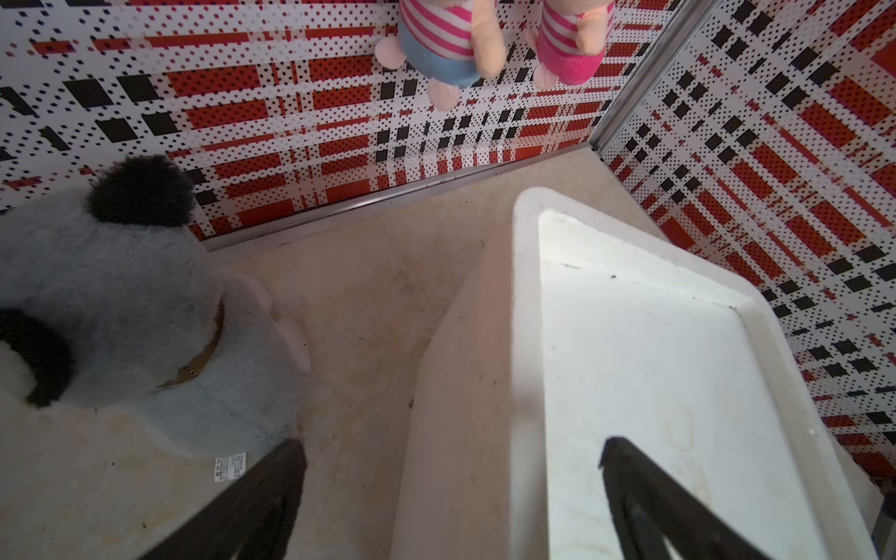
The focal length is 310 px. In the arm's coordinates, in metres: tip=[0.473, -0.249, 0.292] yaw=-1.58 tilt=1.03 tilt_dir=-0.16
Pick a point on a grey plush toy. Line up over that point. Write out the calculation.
Grey plush toy: pixel (120, 315)
Where the gripper would land: (388, 472)
Offset right in the image ≈ -0.156 m
Offset up in the image ≈ 0.061 m
Image right, in the arm's axes = (cos(yaw), sin(yaw)) = (cos(-1.58), sin(-1.58)) = (-0.009, -1.000)
Image up, in the arm's axes = (-sin(yaw), cos(yaw)) = (1.000, -0.009)
Move = offset right · image right + offset up · image up = -0.156 · (-0.009, -1.000) + 0.061 · (1.000, -0.009) = (0.062, 0.155) m
New position = tip + move = (0.473, -0.249) + (0.062, 0.155) = (0.535, -0.094) m
Length of the move = √(0.062² + 0.155²) = 0.167 m
Lined up before the move (within 0.02 m)? 0.167 ≥ 0.02, so no
